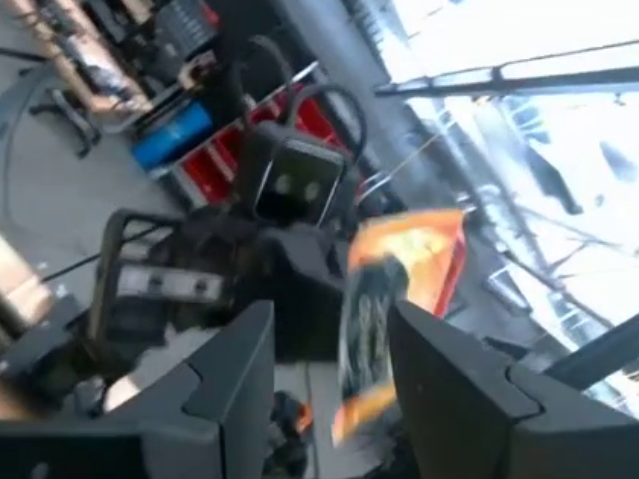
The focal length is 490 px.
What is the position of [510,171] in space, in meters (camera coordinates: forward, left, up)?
(4.597, -1.734, 0.625)

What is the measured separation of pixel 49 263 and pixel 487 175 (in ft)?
12.542

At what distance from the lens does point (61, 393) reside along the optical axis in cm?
55.9

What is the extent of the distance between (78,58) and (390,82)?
140.01 inches

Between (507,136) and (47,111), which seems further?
(507,136)

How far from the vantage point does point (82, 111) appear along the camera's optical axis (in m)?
3.526

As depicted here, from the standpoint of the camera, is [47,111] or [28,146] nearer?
[28,146]

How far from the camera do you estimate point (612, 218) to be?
3983 millimetres

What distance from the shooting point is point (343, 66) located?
4797 mm

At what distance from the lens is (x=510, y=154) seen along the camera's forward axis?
14.962 feet

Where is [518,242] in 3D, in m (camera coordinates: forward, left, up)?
(4.607, -1.806, -0.028)

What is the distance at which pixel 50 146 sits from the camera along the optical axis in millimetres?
3068

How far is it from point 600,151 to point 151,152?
3710 millimetres

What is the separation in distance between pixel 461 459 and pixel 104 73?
213.4 centimetres

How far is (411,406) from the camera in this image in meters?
0.093

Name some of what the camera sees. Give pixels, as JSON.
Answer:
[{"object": "sachet", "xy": [381, 310]}]

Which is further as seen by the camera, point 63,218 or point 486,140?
point 486,140

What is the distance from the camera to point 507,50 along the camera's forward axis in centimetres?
389.1
